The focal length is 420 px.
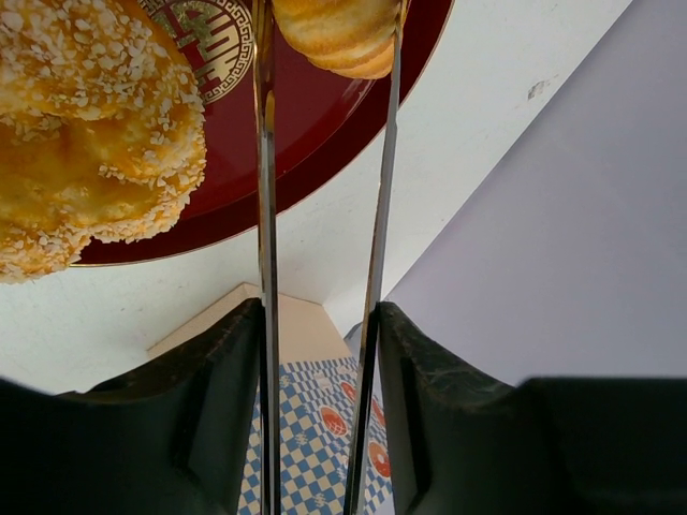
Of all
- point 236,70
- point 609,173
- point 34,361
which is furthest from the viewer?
point 609,173

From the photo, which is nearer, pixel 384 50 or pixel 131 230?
pixel 131 230

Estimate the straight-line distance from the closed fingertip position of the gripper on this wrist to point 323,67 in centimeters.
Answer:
13.4

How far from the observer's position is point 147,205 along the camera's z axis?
0.16 m

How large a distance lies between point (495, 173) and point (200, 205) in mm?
457

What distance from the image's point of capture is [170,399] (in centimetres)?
6.7

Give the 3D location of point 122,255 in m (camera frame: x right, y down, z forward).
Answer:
(-0.145, -0.004, 0.286)

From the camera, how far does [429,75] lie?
1.113 feet

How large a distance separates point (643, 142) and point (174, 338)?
0.56m

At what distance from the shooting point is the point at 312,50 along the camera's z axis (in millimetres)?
198

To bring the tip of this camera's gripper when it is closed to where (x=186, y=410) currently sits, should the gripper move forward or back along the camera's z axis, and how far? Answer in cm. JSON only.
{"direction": "back", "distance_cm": 7.6}

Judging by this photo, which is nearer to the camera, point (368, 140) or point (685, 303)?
point (368, 140)

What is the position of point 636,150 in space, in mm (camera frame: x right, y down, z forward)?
(326, -120, 452)

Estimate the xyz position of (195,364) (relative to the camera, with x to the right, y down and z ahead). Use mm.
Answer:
(-29, 21, 87)

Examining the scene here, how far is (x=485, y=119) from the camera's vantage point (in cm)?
45.9

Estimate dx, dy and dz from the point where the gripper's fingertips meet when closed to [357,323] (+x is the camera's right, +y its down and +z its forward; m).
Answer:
(0.060, 0.134, 0.883)

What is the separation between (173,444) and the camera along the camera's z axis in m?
0.07

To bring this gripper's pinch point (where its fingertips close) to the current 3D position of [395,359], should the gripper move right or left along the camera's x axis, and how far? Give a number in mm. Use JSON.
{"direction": "right", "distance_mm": 19}

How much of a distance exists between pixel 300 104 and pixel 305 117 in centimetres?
1.5

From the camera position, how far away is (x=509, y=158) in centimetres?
58.8

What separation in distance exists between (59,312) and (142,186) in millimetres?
254

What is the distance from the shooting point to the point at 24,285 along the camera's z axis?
29.4cm

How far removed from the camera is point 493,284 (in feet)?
2.26

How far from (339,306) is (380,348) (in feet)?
2.24

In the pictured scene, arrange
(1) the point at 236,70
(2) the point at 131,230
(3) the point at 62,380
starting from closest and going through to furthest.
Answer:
(2) the point at 131,230 < (1) the point at 236,70 < (3) the point at 62,380

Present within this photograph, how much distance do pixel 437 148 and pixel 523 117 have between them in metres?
0.14

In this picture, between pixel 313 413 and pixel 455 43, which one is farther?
pixel 313 413
